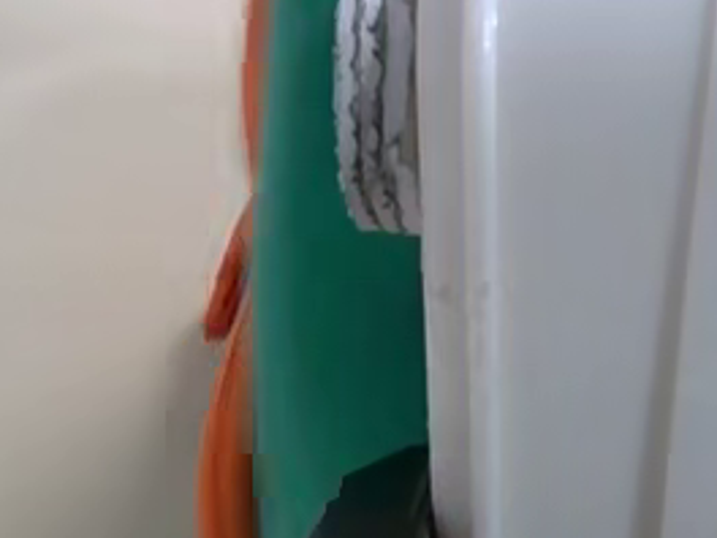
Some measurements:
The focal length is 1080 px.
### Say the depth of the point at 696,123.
0.068 meters

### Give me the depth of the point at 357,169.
0.081 meters

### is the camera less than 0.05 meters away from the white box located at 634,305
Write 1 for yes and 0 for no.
0

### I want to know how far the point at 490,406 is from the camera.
0.071 meters

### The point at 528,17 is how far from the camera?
0.071 meters

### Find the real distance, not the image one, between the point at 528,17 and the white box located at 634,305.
0.020 meters

